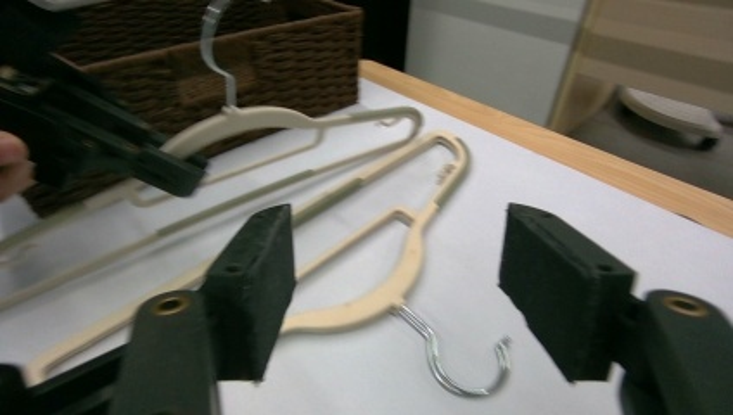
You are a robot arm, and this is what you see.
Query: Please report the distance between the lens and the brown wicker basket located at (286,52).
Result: ~40.9 cm.
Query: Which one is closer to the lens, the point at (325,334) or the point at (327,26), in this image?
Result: The point at (325,334).
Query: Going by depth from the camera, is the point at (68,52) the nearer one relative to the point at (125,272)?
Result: No.
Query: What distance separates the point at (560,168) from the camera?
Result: ~39.1 cm.
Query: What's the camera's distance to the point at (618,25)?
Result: ~116.9 cm.
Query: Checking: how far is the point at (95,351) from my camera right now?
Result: ~24.6 cm.
